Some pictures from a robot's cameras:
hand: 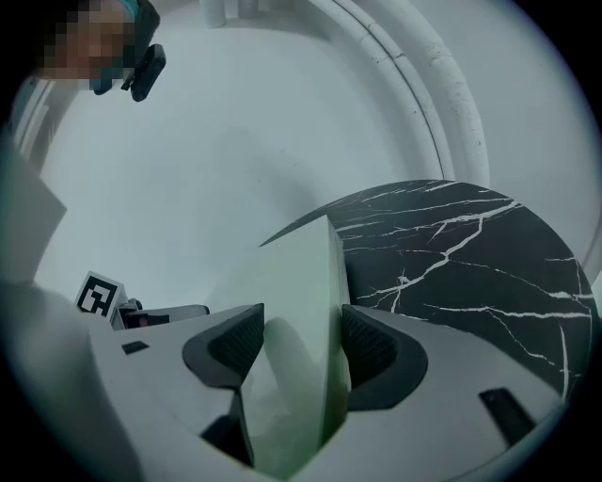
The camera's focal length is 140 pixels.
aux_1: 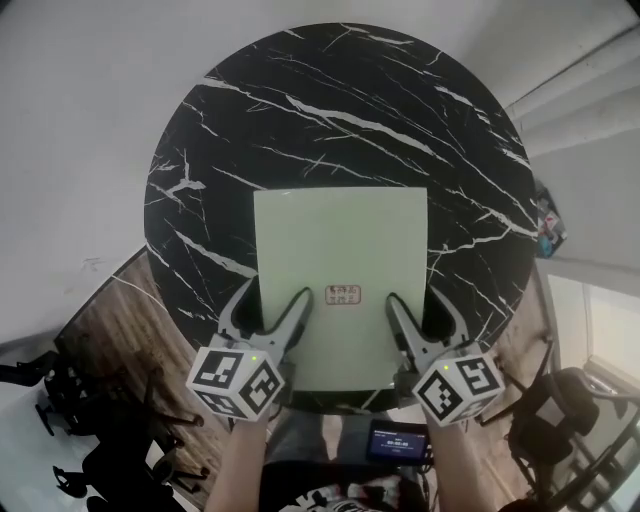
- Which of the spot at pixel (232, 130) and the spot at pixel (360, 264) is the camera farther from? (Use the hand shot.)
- The spot at pixel (232, 130).
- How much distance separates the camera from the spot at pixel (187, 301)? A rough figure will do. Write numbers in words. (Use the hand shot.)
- Five hundred eighty-five millimetres.
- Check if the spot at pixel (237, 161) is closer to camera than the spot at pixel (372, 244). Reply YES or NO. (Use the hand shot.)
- NO.
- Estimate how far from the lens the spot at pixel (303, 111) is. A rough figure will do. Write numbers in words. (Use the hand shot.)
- Five hundred millimetres.
